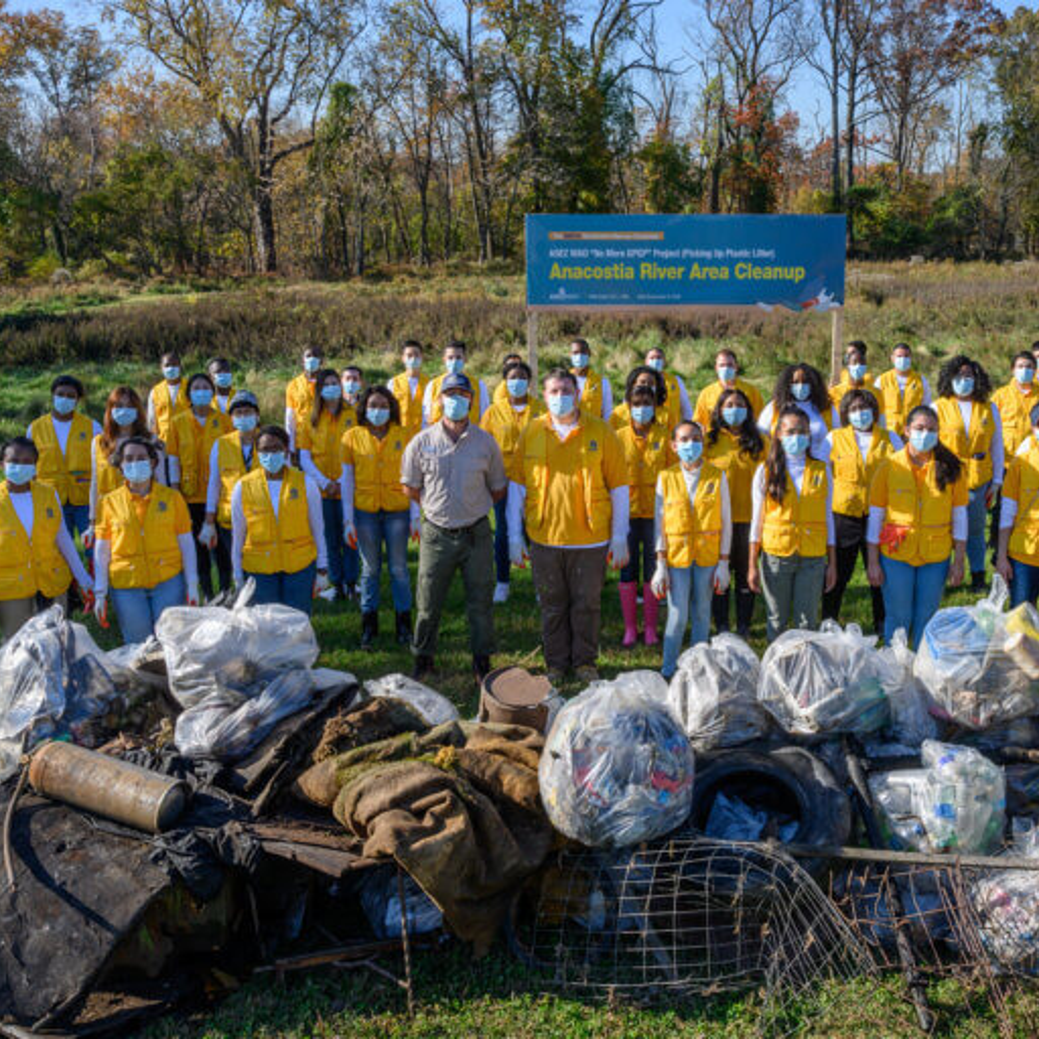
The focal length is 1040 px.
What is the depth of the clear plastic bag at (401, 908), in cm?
404.7
